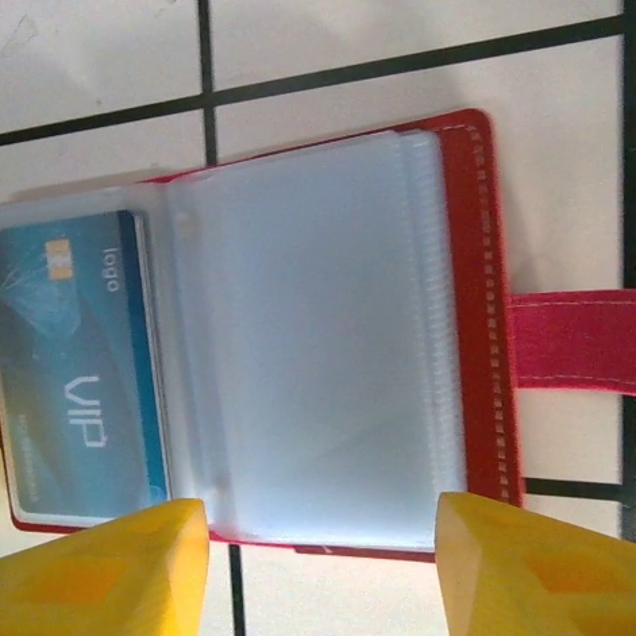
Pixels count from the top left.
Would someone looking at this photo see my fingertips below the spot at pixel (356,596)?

no

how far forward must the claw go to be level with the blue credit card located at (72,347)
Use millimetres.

63 mm

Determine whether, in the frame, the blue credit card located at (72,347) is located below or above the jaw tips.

above

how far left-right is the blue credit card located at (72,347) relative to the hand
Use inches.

left by 2.7 in

